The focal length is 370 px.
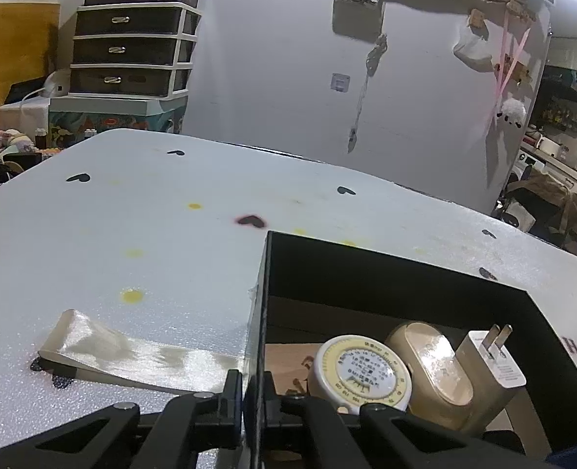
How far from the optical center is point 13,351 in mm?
151

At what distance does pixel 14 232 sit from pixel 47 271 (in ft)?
0.251

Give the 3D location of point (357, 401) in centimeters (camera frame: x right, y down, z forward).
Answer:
(3.1, 7.0, 14.3)

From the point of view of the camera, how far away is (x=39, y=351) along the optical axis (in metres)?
0.151

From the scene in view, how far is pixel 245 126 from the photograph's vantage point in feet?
3.678

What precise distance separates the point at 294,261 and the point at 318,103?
0.971 metres

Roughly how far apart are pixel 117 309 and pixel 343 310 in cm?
14.1

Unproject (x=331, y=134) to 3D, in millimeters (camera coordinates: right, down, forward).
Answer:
(136, -315, 1113)

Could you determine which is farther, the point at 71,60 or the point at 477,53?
the point at 477,53

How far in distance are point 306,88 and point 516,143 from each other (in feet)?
2.366

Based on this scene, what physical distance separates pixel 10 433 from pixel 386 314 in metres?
0.224

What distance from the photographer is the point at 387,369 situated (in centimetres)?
16.3

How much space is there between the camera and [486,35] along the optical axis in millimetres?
893

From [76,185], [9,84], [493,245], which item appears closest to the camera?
[76,185]

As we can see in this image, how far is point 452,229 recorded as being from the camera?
48.5cm

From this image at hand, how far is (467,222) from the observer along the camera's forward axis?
21.21 inches

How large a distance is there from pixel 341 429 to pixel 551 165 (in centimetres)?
284.0

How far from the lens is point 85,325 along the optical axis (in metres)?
0.168

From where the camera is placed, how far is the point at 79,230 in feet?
0.894

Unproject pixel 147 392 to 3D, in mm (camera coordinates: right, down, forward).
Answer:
(-70, 77, 159)

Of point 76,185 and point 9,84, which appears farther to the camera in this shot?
point 9,84

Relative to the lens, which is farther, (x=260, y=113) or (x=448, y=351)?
(x=260, y=113)

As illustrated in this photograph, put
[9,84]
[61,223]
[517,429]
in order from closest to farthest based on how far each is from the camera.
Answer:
[517,429], [61,223], [9,84]
